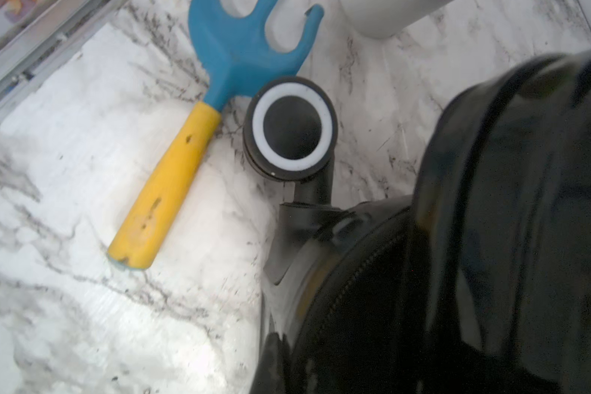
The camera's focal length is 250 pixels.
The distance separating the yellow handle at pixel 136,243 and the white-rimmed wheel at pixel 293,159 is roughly 10.0 cm.
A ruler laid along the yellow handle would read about 9.9 cm.
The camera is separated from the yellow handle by 14.3 cm.
